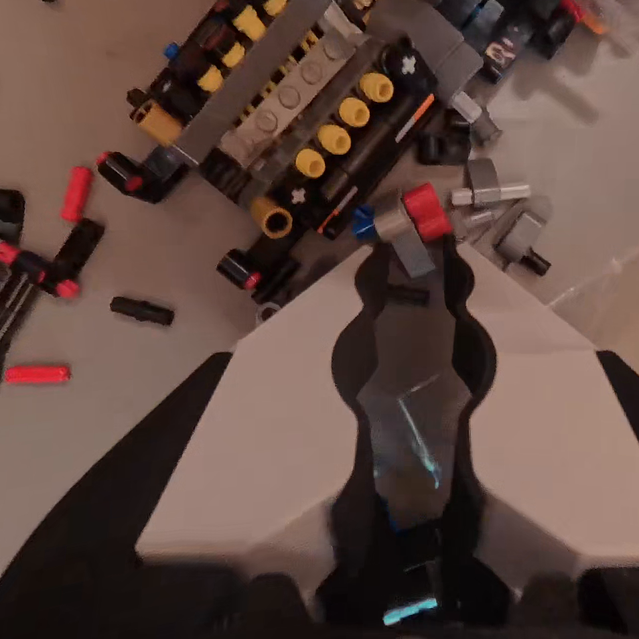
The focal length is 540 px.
(1) Which one is closer up, point [566, 191] or point [101, 569]?
A: point [566, 191]
B: point [101, 569]
Solution: B
(2) Could you estimate how far point [477, 194] is from the camera?
A: 32 cm
B: 15 cm
Solution: B
(3) What is the distance between the camera and point [232, 321]?
A: 16 cm
B: 30 cm
C: 54 cm
D: 9 cm
Solution: A
(4) Taking 9.6 cm as the threshold, is point [47, 475] beyond it from the camera?
A: No
B: Yes
Solution: B
(5) Need depth of point [431, 27] from the camera.
A: 14 cm
B: 9 cm
Solution: A
(6) So how far away from us is point [26, 276] in this picture?
A: 10 cm
B: 6 cm
C: 16 cm
Solution: C
